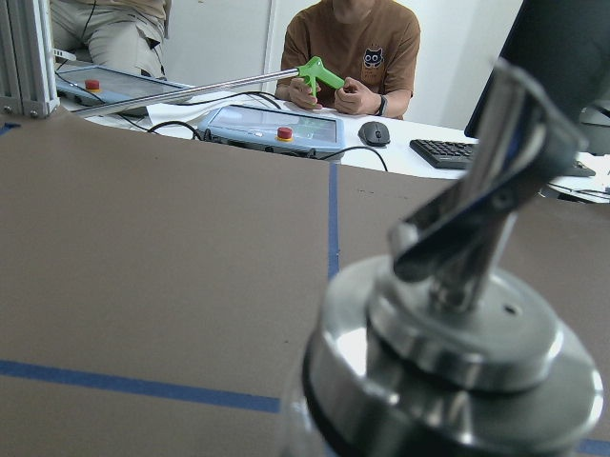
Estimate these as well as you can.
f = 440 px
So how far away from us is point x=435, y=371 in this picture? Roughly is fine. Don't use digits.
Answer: three inches
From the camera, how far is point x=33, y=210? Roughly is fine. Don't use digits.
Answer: fifteen inches
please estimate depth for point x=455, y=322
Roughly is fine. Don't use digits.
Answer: three inches
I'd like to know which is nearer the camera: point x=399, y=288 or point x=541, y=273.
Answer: point x=399, y=288
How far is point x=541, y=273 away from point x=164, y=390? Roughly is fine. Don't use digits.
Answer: fifteen inches
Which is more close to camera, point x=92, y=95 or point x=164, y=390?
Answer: point x=164, y=390
